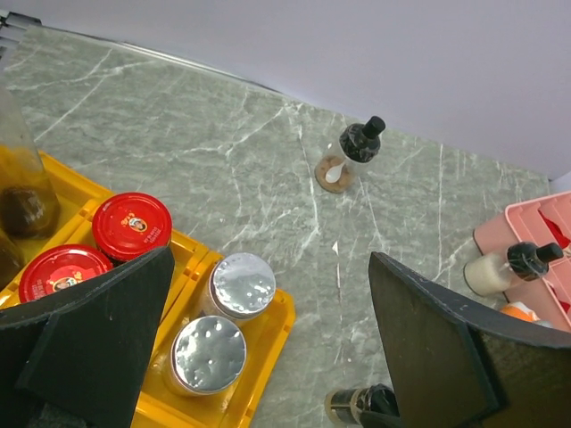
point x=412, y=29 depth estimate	542 millimeters
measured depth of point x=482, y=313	84 millimeters
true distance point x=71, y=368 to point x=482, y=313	98 millimeters
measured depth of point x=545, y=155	789 millimeters
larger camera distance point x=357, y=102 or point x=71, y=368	point x=357, y=102
